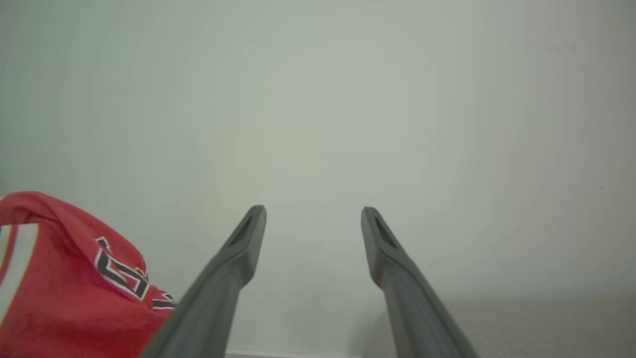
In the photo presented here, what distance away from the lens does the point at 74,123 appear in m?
0.587

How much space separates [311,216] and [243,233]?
1.603ft

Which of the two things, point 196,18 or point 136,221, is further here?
point 136,221

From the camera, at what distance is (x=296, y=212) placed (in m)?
0.581

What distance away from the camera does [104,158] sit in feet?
1.961

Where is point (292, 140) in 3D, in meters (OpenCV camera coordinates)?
(-0.048, -0.132, 0.546)

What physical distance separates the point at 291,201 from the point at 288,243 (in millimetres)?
108

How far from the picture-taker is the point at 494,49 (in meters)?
0.463

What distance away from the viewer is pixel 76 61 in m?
0.553

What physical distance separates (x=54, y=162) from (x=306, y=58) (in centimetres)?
71.0

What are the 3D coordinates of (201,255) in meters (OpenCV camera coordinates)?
(-0.293, 0.146, 0.628)

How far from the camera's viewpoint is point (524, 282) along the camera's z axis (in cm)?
56.2

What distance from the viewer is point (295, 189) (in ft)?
1.865

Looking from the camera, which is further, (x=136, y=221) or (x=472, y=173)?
(x=136, y=221)

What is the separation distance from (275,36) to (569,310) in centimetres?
73.7

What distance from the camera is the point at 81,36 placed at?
539mm

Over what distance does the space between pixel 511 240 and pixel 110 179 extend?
3.264ft

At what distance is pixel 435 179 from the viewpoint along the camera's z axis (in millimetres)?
533

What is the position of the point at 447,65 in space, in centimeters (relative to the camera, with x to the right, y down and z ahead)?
(27.4, -27.4, 48.0)

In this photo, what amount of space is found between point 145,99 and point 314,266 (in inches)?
22.36
